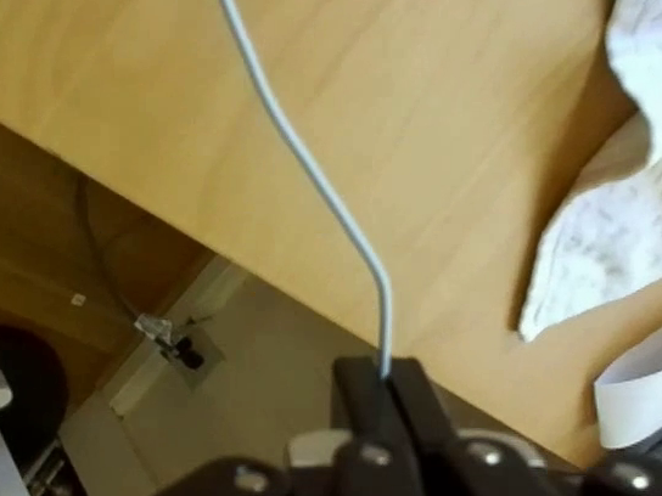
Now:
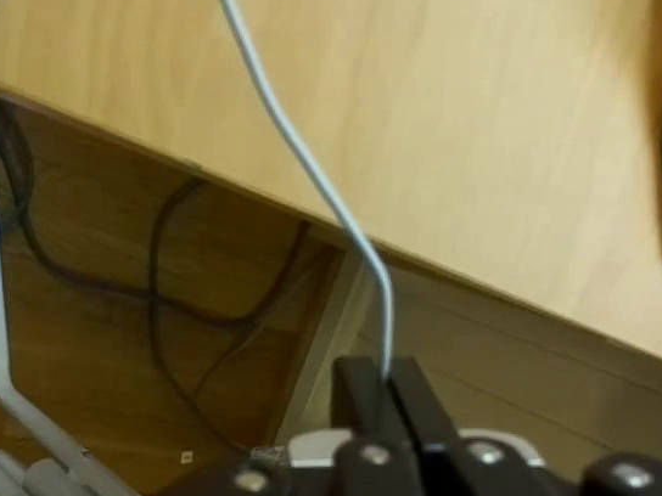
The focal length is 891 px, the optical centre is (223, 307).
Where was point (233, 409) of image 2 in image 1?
[134, 269]
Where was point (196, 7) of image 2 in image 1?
[95, 16]
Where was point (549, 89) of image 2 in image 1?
[442, 162]
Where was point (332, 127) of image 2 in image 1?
[207, 149]
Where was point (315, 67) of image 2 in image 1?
[205, 94]
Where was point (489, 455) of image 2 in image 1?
on the gripper
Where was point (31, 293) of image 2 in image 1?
out of view
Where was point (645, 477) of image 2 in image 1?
on the gripper
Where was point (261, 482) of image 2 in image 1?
on the gripper
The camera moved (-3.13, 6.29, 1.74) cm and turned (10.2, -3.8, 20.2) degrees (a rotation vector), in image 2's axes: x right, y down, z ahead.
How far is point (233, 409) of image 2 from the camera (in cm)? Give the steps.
Same point in image 1: (134, 269)
Lens distortion: small
Corrected for the turn = (134, 269) rotated by (-10.2, 3.8, -20.2) degrees = (212, 448)
Shift in y = 448 − 409 = 39 px
Pixels from centre = 448 − 307 = 141 px
Depth = (focal length × move down − pixels from centre × move ahead) / shift = (891 × 6.29 − 141 × 1.74) / 39 = (5604.39 − 245.34) / 39 = 5359.05 / 39 = 137.4 cm
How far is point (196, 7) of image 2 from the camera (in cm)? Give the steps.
Same point in image 1: (95, 16)
Lens distortion: small
Corrected for the turn = (95, 16) rotated by (-10.2, 3.8, -20.2) degrees = (96, 231)
Shift in y = 231 − 7 = 224 px
Pixels from centre = 231 − 307 = -76 px
Depth = (focal length × move down − pixels from centre × move ahead) / shift = (891 × 6.29 − (-76) × 1.74) / 224 = (5604.39 − (-132.24)) / 224 = 5736.63 / 224 = 25.6 cm
